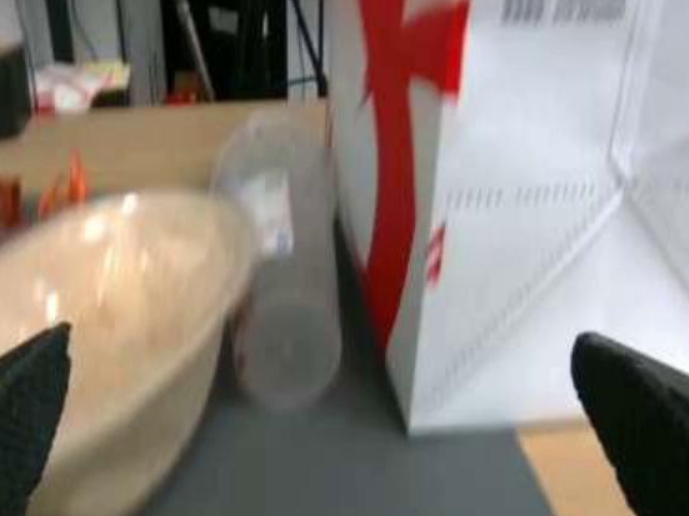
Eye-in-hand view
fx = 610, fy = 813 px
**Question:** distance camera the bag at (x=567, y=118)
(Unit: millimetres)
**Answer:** 274

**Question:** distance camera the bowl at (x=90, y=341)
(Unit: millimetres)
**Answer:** 319

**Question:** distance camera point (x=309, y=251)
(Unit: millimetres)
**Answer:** 335

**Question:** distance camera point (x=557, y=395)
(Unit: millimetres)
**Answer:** 319

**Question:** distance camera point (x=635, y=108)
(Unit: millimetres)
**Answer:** 282

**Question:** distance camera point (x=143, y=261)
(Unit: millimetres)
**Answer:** 348

